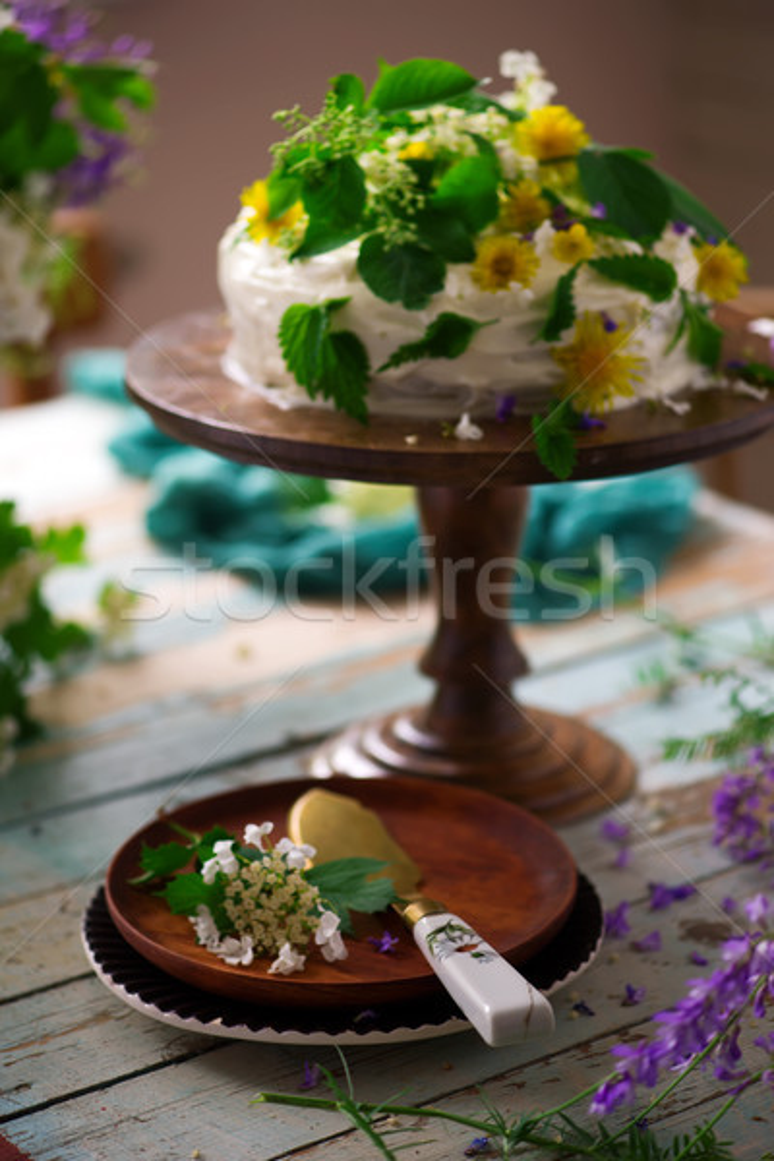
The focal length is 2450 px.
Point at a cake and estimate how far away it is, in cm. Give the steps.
Pixel: (467, 258)
Edges: (223, 238), (742, 281)
Apparent size = √((742 - 223)² + (281 - 238)²) = 521 px
Physical size ≈ 20.6 cm
Distance from the camera = focal length × physical size / apparent size = 2450 × 20.6 / 521 = 96.9 cm
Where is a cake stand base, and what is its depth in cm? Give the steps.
Pixel: (494, 765)
Edges: (324, 745), (633, 773)
Apparent size = √((633 - 324)² + (773 - 745)²) = 310 px
Physical size ≈ 13.8 cm
Distance from the camera = focal length × physical size / apparent size = 2450 × 13.8 / 310 = 109.1 cm
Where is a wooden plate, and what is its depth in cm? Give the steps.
Pixel: (432, 833)
Edges: (115, 922), (571, 867)
Apparent size = √((571 - 115)² + (922 - 867)²) = 459 px
Physical size ≈ 17.8 cm
Distance from the camera = focal length × physical size / apparent size = 2450 × 17.8 / 459 = 95.0 cm
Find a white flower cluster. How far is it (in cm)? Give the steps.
Pixel: (267, 904)
Edges: (221, 840), (304, 964)
Apparent size = √((304 - 221)² + (964 - 840)²) = 149 px
Physical size ≈ 5.4 cm
Distance from the camera = focal length × physical size / apparent size = 2450 × 5.4 / 149 = 88.8 cm
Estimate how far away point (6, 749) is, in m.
1.125
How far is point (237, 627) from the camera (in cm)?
125.8
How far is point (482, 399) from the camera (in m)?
0.975
